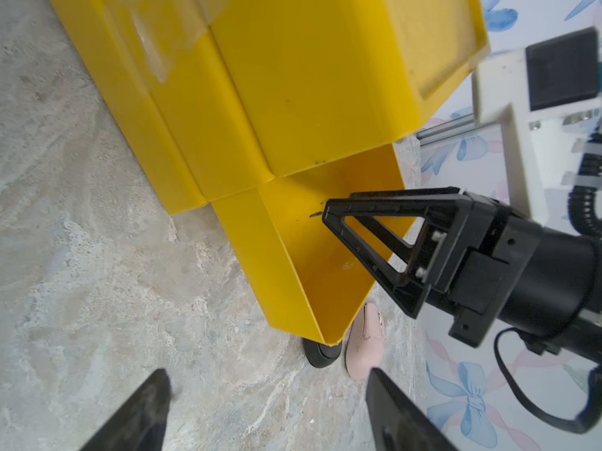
Tell me the distance from the viewpoint to the pink mouse at pixel (363, 346). Reply in plain English.
It's roughly 43.2 cm from the lens.

Pixel (376, 438) vs pixel (180, 277): is the first one nearer the camera?
Yes.

If you stretched a string from pixel (376, 438) straight to the pink mouse at pixel (363, 346), how long would it be? Reply in plain English.
Straight line: 36.5 cm.

